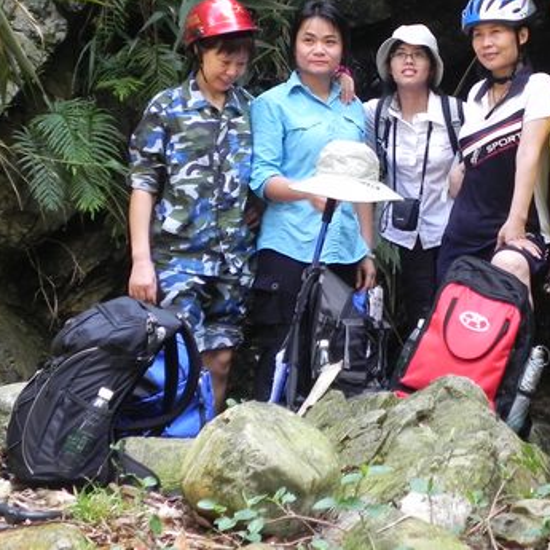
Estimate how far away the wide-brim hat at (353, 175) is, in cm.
498.0
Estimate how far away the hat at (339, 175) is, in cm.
498.0
